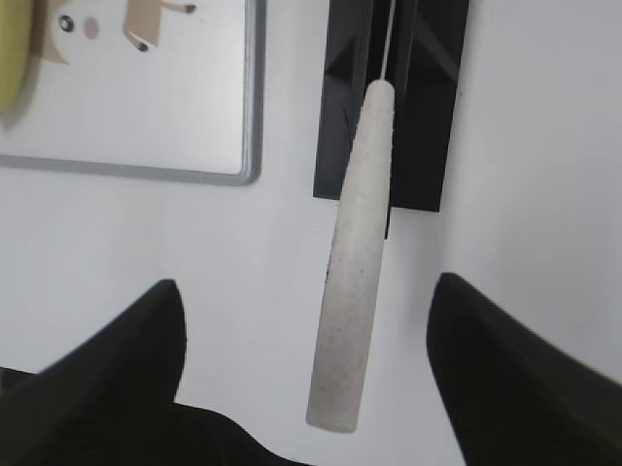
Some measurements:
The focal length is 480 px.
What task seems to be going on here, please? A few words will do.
Reaching to grasp the pale handle
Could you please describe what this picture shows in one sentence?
A long pale object with a thin metal rod at one end lies partly over a black item on a white surface, with a grey-edged board at the upper left and dark blurry gripper fingers at the bottom.
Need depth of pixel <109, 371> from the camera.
7.9 cm from the camera.
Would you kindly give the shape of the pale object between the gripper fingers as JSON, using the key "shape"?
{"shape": "long and narrow, tapering towards the rod end"}
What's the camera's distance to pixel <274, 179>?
Depth: 30.9 cm.
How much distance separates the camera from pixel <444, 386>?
It's 11.1 cm away.
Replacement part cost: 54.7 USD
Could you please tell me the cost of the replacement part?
The replacement part costs 54.7 USD.
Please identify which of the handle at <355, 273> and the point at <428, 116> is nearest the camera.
Should be the handle.
